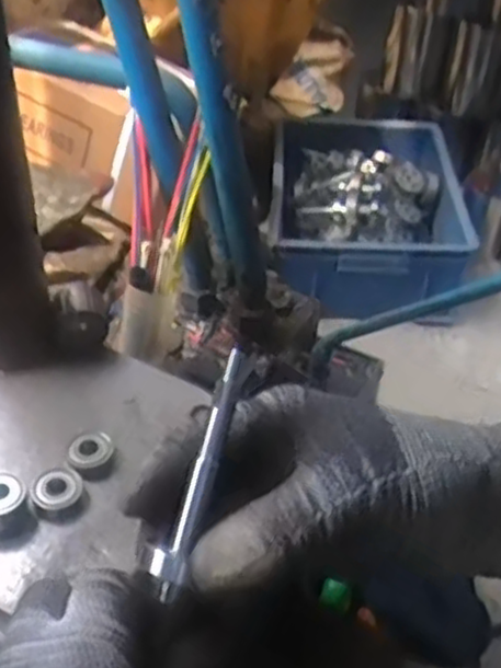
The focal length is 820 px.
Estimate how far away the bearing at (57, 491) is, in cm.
49.0
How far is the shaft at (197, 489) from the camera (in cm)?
32.0
